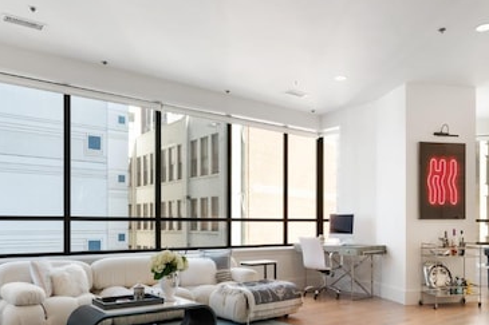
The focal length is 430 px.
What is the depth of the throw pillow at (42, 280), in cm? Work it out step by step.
Edge pixels: (43, 260), (46, 296)
Physical span: about 37.3 cm
Apparent span = sqrt((46 - 43)^2 + (296 - 260)^2) = 36 px
Distance = focal length * physical span / apparent span = 430 * 37.3 / 36 = 445.5 cm
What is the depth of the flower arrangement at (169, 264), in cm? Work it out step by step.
Edge pixels: (150, 265), (188, 265)
Physical span: about 36.3 cm
Apparent span = 188 - 150 = 38 px
Distance = focal length * physical span / apparent span = 430 * 36.3 / 38 = 410.8 cm
